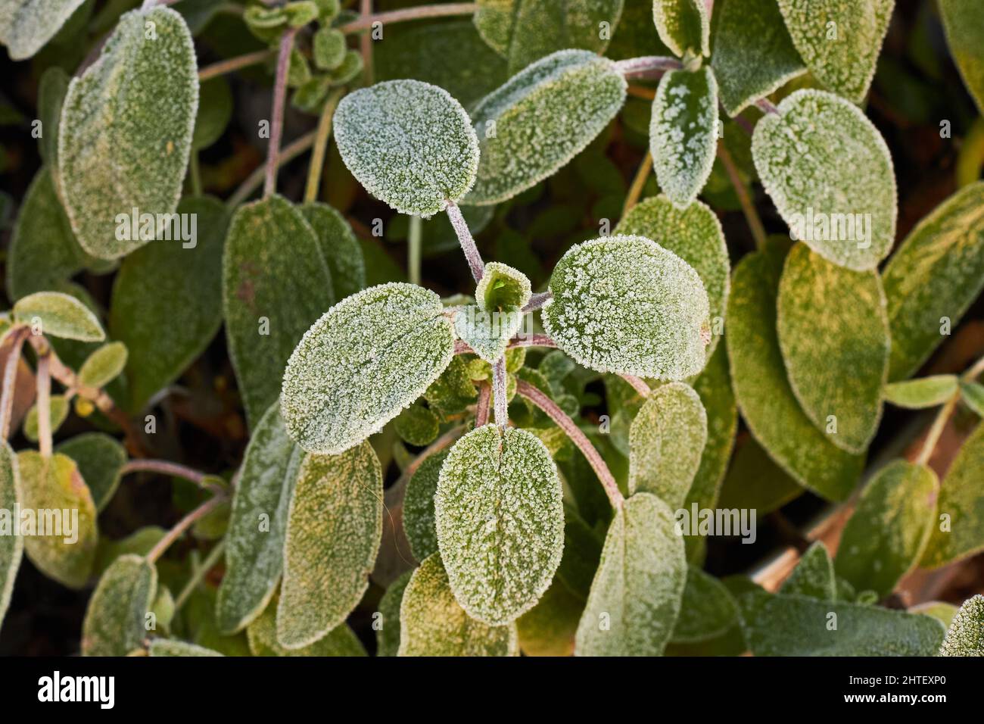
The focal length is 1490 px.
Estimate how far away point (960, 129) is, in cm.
43.9
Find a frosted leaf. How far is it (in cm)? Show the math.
Location: (773, 384)
Edges: (736, 266), (826, 498)
Size in the image = sqrt((826 - 736)**2 + (498 - 266)**2) = 249 px
True size ~ 6.1 cm
Depth = focal length * true size / size in the image = 1490 * 6.1 / 249 = 36.5 cm
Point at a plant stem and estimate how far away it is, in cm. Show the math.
Location: (574, 438)
Edges: (522, 379), (624, 501)
Size in the image = sqrt((624 - 522)**2 + (501 - 379)**2) = 159 px
True size ~ 3.2 cm
Depth = focal length * true size / size in the image = 1490 * 3.2 / 159 = 30.0 cm
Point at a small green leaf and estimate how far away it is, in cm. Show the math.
Location: (330, 543)
Edges: (300, 647), (363, 442)
Size in the image = sqrt((363 - 300)**2 + (647 - 442)**2) = 214 px
True size ~ 4.5 cm
Depth = focal length * true size / size in the image = 1490 * 4.5 / 214 = 31.3 cm
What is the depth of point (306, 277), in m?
0.347
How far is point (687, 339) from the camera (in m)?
0.278
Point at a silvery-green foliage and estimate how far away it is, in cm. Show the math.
Location: (129, 130)
Edges: (94, 254), (163, 8)
Size in the image = sqrt((163 - 94)**2 + (254 - 8)**2) = 255 px
True size ~ 5.7 cm
Depth = focal length * true size / size in the image = 1490 * 5.7 / 255 = 33.3 cm
